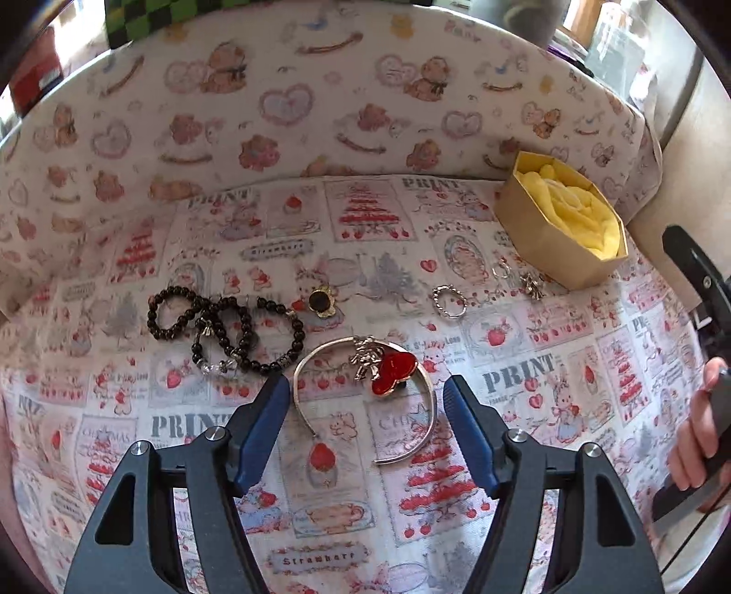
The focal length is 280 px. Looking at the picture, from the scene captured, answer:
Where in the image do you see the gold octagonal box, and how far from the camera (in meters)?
(548, 242), 0.159 meters

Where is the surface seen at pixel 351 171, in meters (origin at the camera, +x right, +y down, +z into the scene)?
(-0.010, -0.108, 0.209)

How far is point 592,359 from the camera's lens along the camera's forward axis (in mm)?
147

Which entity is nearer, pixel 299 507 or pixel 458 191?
pixel 299 507

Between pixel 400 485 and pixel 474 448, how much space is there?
0.166 ft

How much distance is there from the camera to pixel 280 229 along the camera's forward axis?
174 millimetres

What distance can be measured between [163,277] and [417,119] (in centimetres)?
21.0

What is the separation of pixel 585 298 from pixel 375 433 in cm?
19.0

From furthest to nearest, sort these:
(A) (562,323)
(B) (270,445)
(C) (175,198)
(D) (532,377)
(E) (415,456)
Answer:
1. (C) (175,198)
2. (A) (562,323)
3. (D) (532,377)
4. (E) (415,456)
5. (B) (270,445)

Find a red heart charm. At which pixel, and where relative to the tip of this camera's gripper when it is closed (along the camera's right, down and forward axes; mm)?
(393, 373), offset (14, -4, -5)

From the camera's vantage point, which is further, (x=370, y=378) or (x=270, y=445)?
(x=370, y=378)

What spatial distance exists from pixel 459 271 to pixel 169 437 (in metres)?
0.189

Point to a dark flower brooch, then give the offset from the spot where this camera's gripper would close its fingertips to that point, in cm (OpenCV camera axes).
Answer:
(321, 300), offset (-2.2, -3.7, 1.8)

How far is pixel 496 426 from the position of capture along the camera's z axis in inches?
3.04

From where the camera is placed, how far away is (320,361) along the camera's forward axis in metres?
0.134

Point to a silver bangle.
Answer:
(305,366)

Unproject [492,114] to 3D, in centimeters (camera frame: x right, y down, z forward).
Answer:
(10.5, -15.5, 17.1)

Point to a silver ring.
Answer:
(449, 302)

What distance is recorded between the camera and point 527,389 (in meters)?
0.133

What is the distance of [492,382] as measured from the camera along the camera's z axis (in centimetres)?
13.6

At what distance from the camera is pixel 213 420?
4.27 inches

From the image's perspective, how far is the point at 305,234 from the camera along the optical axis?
6.75 inches
